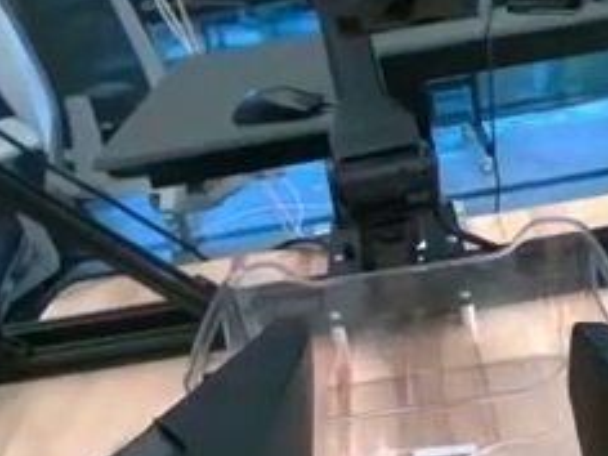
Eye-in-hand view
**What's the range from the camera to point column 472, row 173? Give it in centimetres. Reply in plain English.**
From where the picture was taken, point column 472, row 173 is about 317.9 cm away.

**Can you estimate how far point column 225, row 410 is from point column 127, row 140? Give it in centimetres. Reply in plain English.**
From point column 127, row 140 to point column 225, row 410 it is 114.8 cm.

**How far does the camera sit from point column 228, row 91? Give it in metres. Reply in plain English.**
Measured from the camera, point column 228, row 91 is 1.335 m away.

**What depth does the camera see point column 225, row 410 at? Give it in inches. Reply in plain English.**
The z-distance from the camera to point column 225, row 410 is 3.1 in.

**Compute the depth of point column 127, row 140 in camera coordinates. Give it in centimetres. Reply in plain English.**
The depth of point column 127, row 140 is 119.3 cm.

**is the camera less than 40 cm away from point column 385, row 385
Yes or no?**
no

